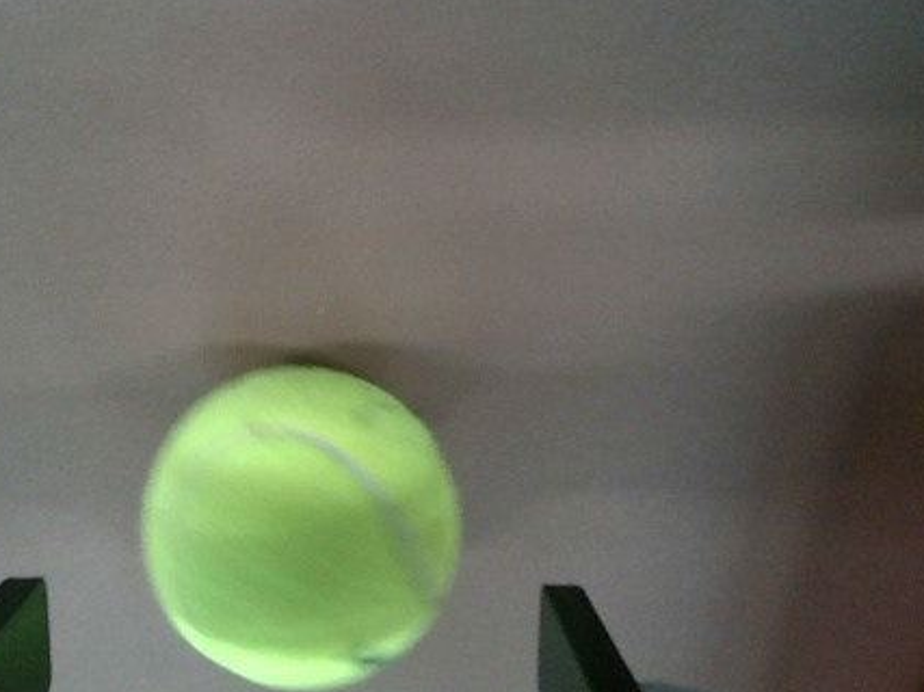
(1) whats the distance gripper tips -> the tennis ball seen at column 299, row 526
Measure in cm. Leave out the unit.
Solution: 1.4
